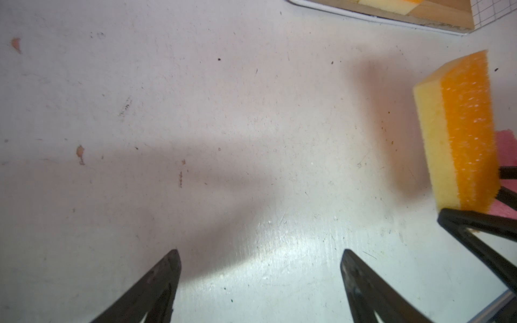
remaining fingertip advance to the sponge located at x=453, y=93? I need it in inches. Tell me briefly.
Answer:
2.3 in ahead.
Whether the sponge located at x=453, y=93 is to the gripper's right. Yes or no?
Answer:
Yes.
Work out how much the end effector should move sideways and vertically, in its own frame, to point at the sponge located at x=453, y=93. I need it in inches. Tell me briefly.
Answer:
Shift 4.9 in right and 2.8 in up.
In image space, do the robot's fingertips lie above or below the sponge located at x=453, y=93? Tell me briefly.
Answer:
The robot's fingertips appear below the sponge located at x=453, y=93 in the image.
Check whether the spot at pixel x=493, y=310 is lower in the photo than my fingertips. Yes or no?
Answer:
Yes.
